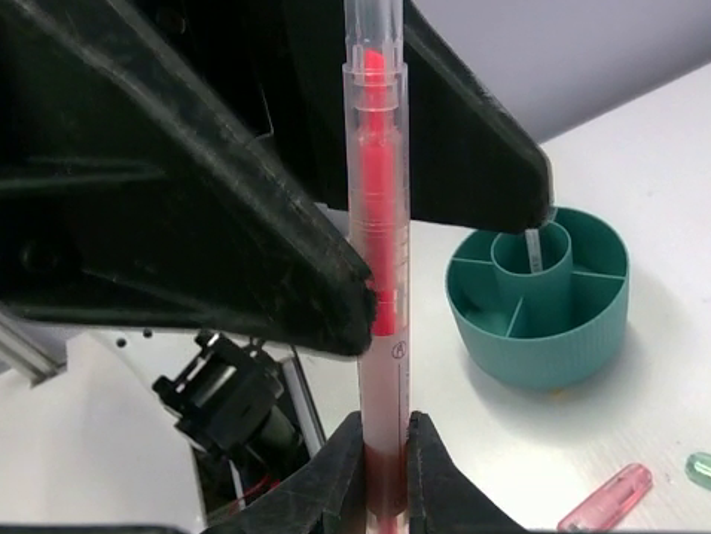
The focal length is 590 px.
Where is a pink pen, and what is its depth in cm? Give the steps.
Location: (615, 499)
Endpoints: (596, 491), (620, 519)
Apparent size = √((620 - 596)² + (519 - 491)²) = 37 px
Real size ≈ 2.6 cm
Distance = focal length · real size / apparent size = 590 · 2.6 / 37 = 41.5 cm
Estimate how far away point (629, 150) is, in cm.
66.8
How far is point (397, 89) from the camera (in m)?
0.086
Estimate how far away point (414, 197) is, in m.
0.118
